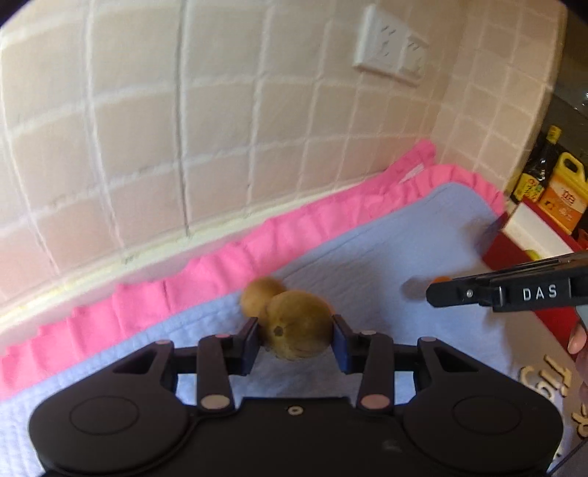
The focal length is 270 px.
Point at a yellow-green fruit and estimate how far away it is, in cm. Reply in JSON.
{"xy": [297, 330], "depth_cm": 13.6}
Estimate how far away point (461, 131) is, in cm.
44.5
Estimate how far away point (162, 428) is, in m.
0.046
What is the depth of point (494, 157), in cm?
41.2
